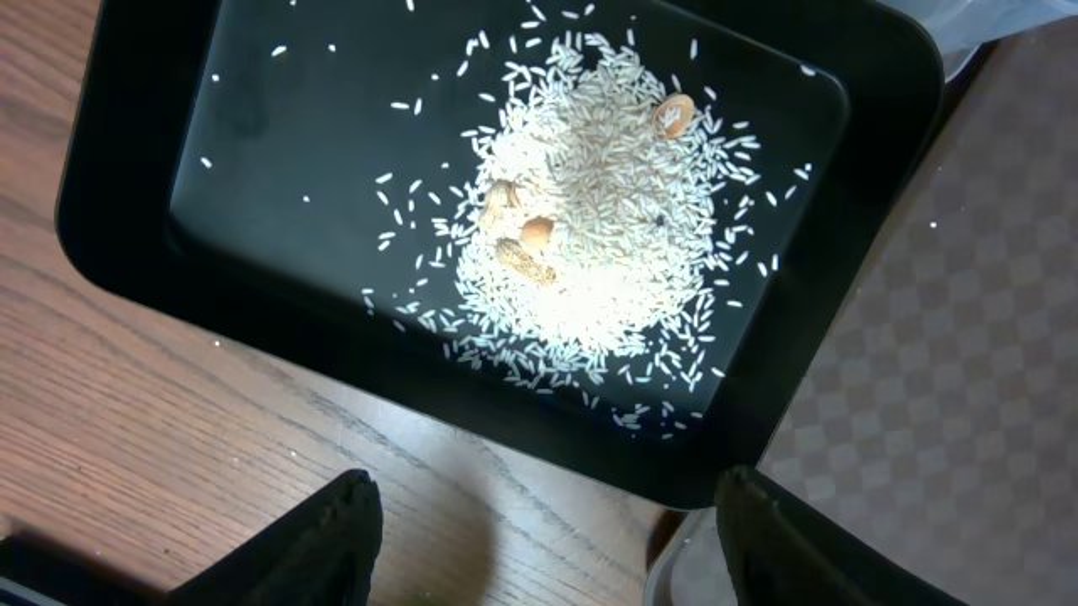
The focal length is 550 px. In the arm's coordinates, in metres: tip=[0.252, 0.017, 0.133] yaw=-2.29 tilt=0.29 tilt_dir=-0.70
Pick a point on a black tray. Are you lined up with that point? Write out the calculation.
Black tray: pixel (147, 246)
Where the gripper would land: (543, 329)
Error right in the image ≈ -0.164 m
Error up in the image ≈ 0.034 m
Image right, in the arm's axes = (cos(yaw), sin(yaw)) = (cos(-2.29), sin(-2.29)) = (-0.659, -0.752)
Image up, in the arm's axes = (-sin(yaw), cos(yaw)) = (0.752, -0.659)
Move = error right × image right + error up × image up = -0.164 × (-0.659, -0.752) + 0.034 × (0.752, -0.659) = (0.134, 0.101) m
New position = tip + move = (0.252, 0.017) + (0.134, 0.101) = (0.386, 0.118) m
Distance to move = √(0.134² + 0.101²) = 0.168 m
Lined up (within 0.02 m)? 0.168 ≥ 0.02, so no
